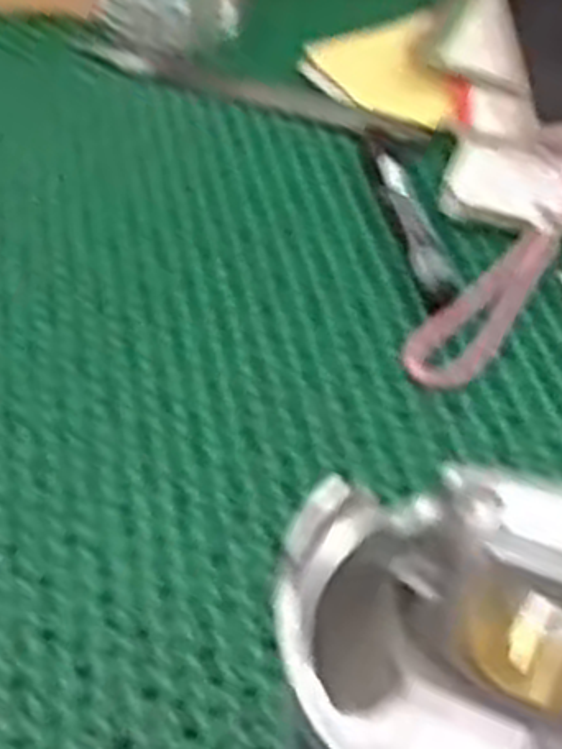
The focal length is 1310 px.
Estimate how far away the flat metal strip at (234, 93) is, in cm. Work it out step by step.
Edge pixels: (76, 47), (428, 137)
Physical size ≈ 19.9 cm
Size in the image = √((428 − 76)² + (137 − 47)²) = 363 px
Distance from the camera = focal length × physical size / size in the image = 1310 × 19.9 / 363 = 71.8 cm
